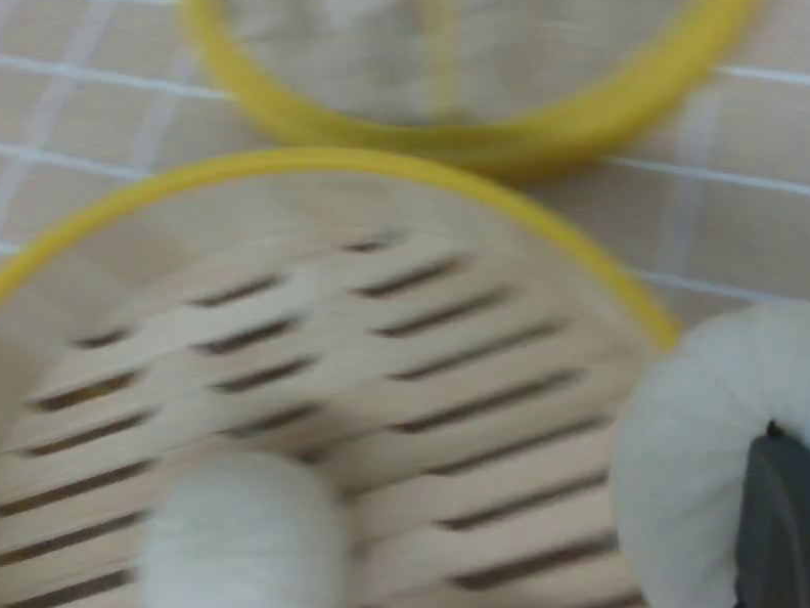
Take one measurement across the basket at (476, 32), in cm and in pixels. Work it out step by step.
Actual size ≈ 18.5 cm
Edges: (194, 38), (734, 38)
Size in the image = 734 − 194 = 540 px
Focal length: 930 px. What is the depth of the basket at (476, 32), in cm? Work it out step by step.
Distance = focal length × actual size ÷ size in the image = 930 × 18.5 ÷ 540 = 31.9 cm
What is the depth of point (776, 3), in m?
0.31
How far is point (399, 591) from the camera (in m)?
0.23
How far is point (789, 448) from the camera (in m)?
0.10
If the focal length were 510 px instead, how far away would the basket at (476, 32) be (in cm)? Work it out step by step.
Distance = focal length × actual size ÷ size in the image = 510 × 18.5 ÷ 540 = 17.5 cm
